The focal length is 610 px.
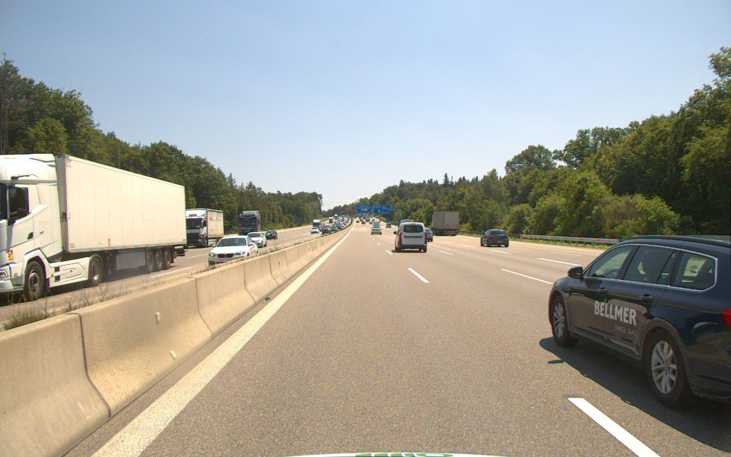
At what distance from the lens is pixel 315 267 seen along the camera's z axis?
74.9ft

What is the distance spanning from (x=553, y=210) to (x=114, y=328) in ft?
256

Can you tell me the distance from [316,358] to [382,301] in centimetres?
549

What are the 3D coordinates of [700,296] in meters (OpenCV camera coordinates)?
(2.69, 0.56, 5.03)

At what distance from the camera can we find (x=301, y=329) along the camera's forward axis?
30.2ft

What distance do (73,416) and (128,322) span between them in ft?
4.92

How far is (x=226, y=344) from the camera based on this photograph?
7.97 metres

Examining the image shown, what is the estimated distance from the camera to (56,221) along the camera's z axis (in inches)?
712

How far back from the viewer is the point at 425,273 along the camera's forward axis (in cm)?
2041

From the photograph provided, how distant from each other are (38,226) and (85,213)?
3068mm

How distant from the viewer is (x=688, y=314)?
5.02 metres

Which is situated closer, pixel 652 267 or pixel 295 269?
pixel 652 267

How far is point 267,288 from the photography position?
1362 cm

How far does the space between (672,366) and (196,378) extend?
449cm

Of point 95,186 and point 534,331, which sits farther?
point 95,186

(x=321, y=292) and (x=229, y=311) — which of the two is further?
(x=321, y=292)

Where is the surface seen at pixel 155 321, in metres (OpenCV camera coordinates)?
(-2.28, 0.98, 6.51)

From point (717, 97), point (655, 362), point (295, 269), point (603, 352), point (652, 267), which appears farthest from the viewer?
point (717, 97)

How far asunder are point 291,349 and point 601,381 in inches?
144

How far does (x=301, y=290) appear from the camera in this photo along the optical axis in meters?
14.8

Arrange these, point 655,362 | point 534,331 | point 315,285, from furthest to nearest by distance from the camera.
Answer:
point 315,285 > point 534,331 > point 655,362

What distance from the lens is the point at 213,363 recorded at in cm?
687

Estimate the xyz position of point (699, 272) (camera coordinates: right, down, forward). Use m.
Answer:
(2.80, 0.39, 5.24)
